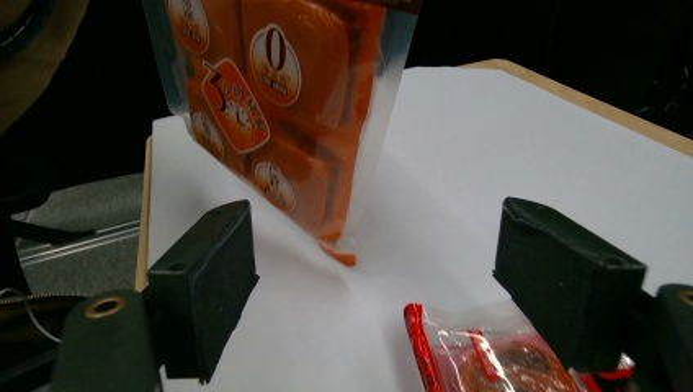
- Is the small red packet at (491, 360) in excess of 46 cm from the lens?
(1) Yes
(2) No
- (2) No
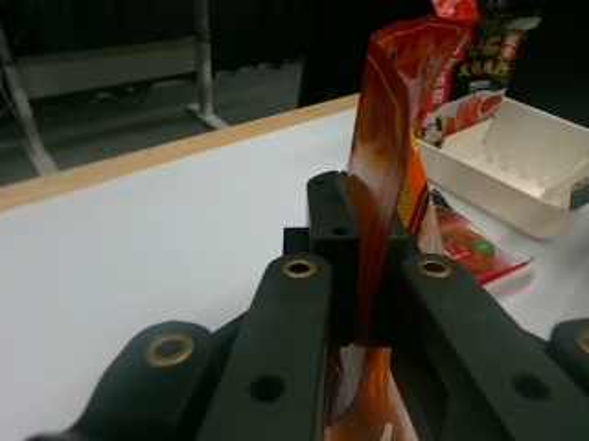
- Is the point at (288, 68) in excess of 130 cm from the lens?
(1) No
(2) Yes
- (2) Yes
